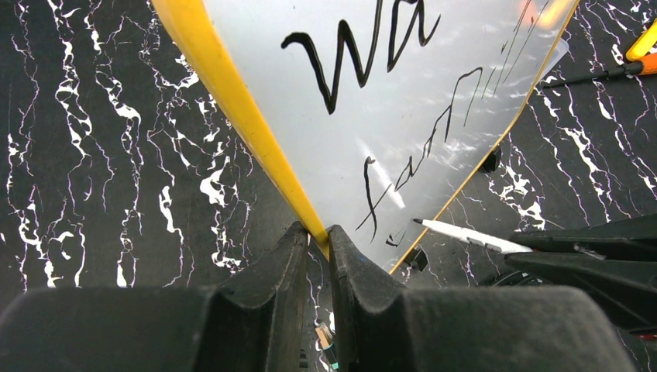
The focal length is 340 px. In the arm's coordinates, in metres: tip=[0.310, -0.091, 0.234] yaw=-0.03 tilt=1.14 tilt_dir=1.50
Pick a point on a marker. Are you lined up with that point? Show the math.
Marker: at (471, 236)
Going straight down, the gripper lands at: (317, 229)
Error right in the image ≈ 0.116 m
Error up in the image ≈ 0.007 m, after correcting for the viewing angle (in raw pixels, the point is below the landing spot)
Image right, in the arm's axes = (cos(yaw), sin(yaw)) = (cos(-0.03), sin(-0.03)) = (1.000, -0.030)
Image up, in the arm's axes = (-sin(yaw), cos(yaw)) = (0.030, 1.000)
Move = error right × image right + error up × image up = 0.116 × (1.000, -0.030) + 0.007 × (0.030, 1.000) = (0.116, 0.004) m
Goal = tip + move = (0.310, -0.091) + (0.116, 0.004) = (0.426, -0.087) m
Length of the move = √(0.116² + 0.004²) = 0.116 m
Lined up (within 0.02 m)? 0.116 ≥ 0.02, so no
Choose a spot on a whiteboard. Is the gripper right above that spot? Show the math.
Whiteboard: at (389, 116)
Going straight down, the gripper lands at: (317, 229)
Error right in the image ≈ 0.026 m
Error up in the image ≈ 0.039 m
Image right, in the arm's axes = (cos(yaw), sin(yaw)) = (cos(-0.03), sin(-0.03)) = (1.000, -0.030)
Image up, in the arm's axes = (-sin(yaw), cos(yaw)) = (0.030, 1.000)
Move = error right × image right + error up × image up = 0.026 × (1.000, -0.030) + 0.039 × (0.030, 1.000) = (0.027, 0.038) m
Goal = tip + move = (0.310, -0.091) + (0.027, 0.038) = (0.337, -0.053) m
Length of the move = √(0.027² + 0.038²) = 0.047 m
Lined up (within 0.02 m)? 0.047 ≥ 0.02, so no
